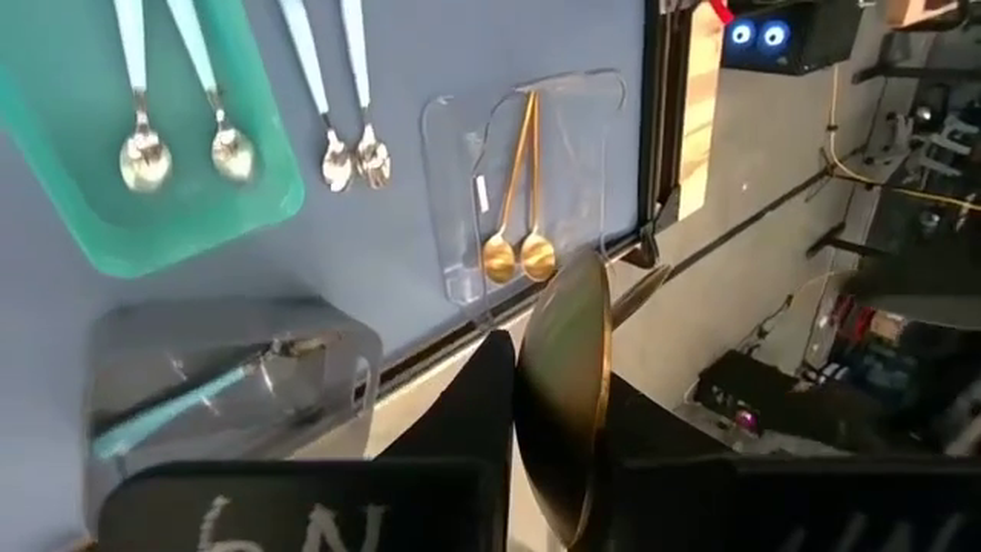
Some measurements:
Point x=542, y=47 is 0 inches above the table.
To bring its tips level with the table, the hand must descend 13 inches.
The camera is 16 inches above the table.
